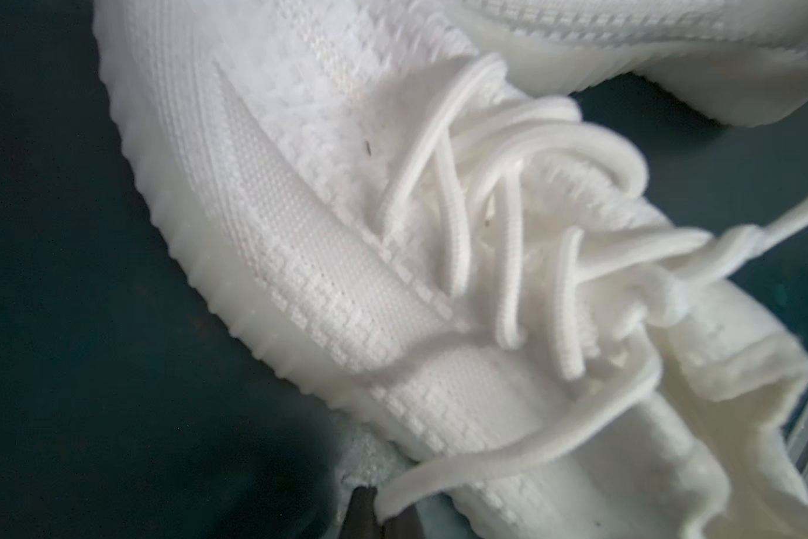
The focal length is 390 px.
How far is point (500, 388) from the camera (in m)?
0.09
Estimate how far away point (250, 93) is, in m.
0.09
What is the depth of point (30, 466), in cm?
9.2
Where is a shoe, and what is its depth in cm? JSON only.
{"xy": [414, 232], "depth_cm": 8.5}
